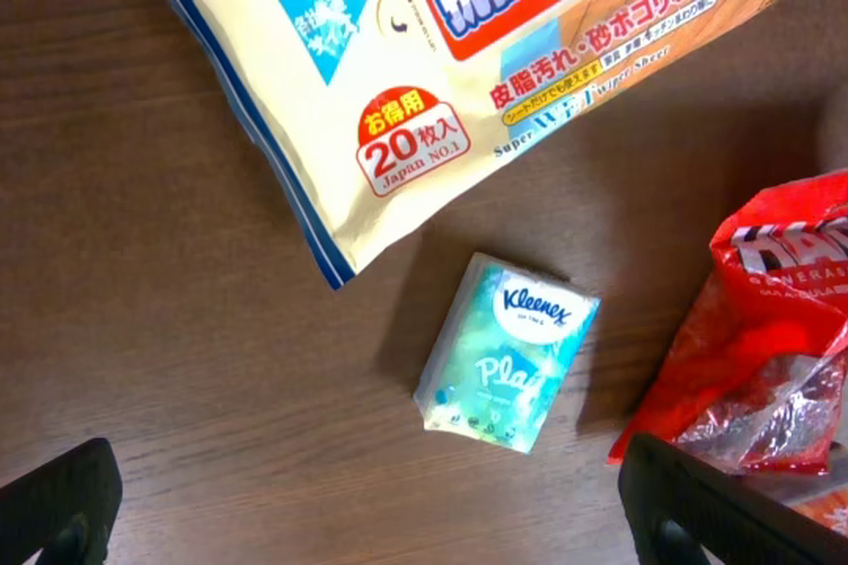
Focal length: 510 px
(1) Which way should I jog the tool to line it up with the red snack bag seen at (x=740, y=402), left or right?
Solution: Right
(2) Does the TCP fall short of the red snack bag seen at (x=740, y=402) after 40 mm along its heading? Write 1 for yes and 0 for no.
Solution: 1
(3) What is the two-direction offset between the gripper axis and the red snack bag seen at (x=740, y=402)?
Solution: 147 mm to the right, 59 mm down
